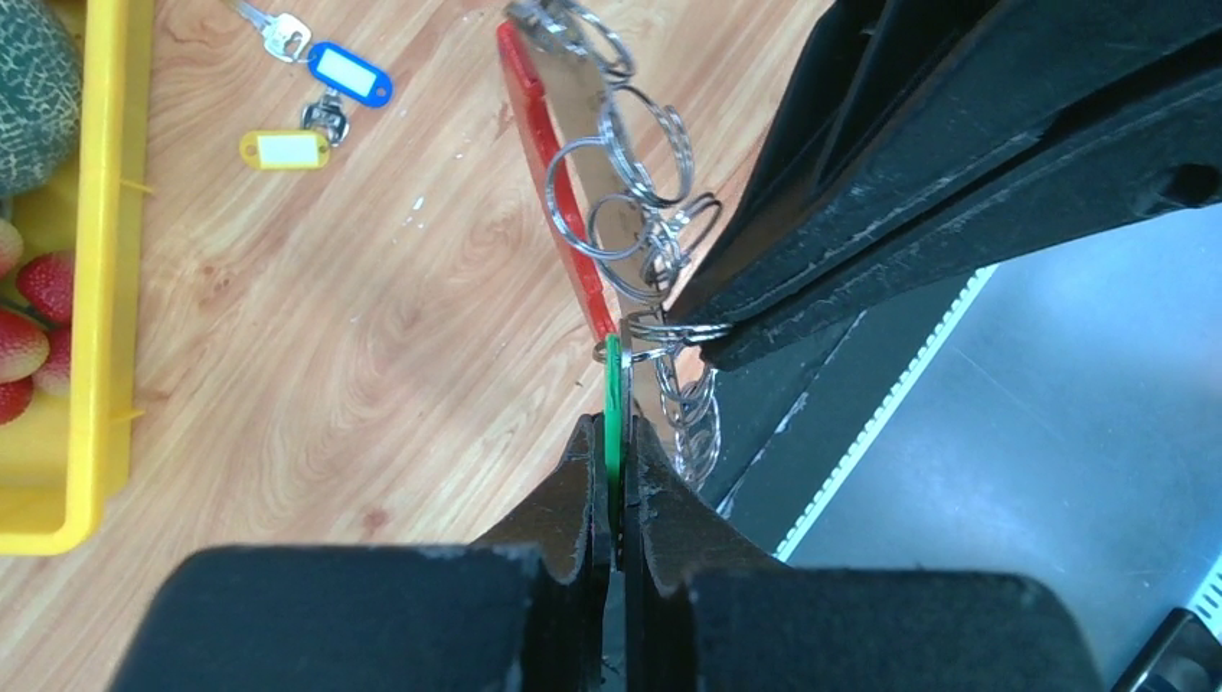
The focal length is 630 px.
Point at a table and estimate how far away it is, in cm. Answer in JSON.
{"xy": [360, 361], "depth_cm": 38.0}
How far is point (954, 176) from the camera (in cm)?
9.4
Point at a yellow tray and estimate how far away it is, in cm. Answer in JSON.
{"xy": [103, 289], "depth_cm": 29.5}
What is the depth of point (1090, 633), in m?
0.51
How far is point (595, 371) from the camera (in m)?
0.41
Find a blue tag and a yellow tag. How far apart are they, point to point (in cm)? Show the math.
Blue tag: at (350, 71), depth ~ 35.9 cm
Yellow tag: at (286, 149), depth ~ 35.7 cm
Difference in the image plane ~ 5.9 cm
Depth difference = 35.9 - 35.7 = 0.2 cm
Straight-line distance = sqrt(difference in the image plane**2 + depth difference**2) = sqrt(5.9**2 + 0.2**2) = 5.9 cm
